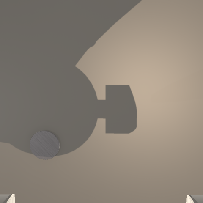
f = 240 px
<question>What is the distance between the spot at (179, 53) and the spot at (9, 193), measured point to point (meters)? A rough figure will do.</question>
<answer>Best guess: 0.19 m.</answer>
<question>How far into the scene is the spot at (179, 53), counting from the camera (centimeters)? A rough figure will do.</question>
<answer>It's about 19 cm away.</answer>
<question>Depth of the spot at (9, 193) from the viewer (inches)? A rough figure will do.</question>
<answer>It's 8 in away.</answer>
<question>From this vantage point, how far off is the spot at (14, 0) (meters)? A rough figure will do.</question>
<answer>0.19 m from the camera.</answer>
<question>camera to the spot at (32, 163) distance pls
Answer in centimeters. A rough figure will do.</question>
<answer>It's about 21 cm away.</answer>
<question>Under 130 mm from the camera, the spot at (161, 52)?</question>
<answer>no</answer>
